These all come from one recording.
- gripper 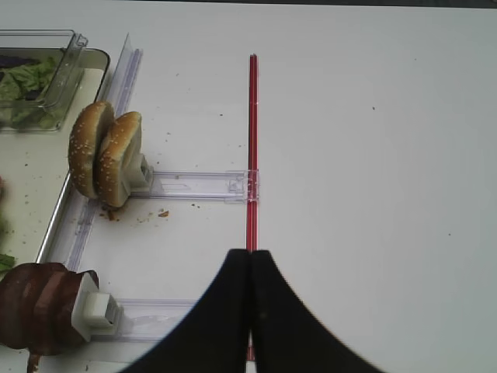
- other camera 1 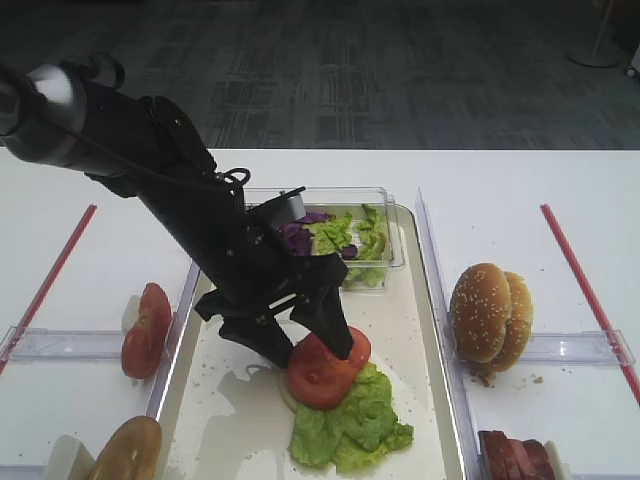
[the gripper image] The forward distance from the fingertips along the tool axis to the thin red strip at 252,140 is 31.3 centimetres.
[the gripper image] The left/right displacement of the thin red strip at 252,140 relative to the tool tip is 0.5 centimetres to the right.
